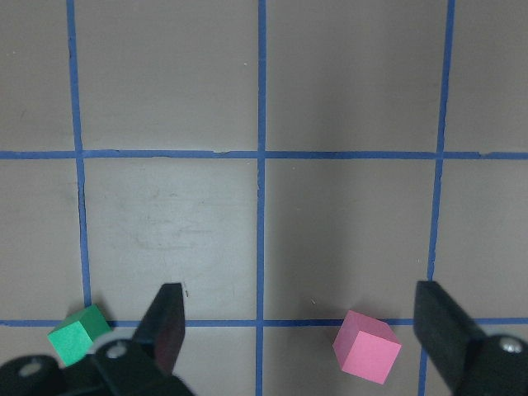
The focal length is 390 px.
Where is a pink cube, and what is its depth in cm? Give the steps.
Pixel: (367, 346)
Endpoints: (337, 335), (394, 360)
Size in the image = √((394 − 337)² + (360 − 335)²) = 62 px
Physical size ≈ 8.0 cm
Distance from the camera = focal length × physical size / size in the image = 390 × 8.0 / 62 = 50.3 cm
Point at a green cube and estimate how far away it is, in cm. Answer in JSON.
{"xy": [74, 336], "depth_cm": 48.7}
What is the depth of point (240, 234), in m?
0.523
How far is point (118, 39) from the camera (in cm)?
48.1
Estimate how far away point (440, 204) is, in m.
0.524
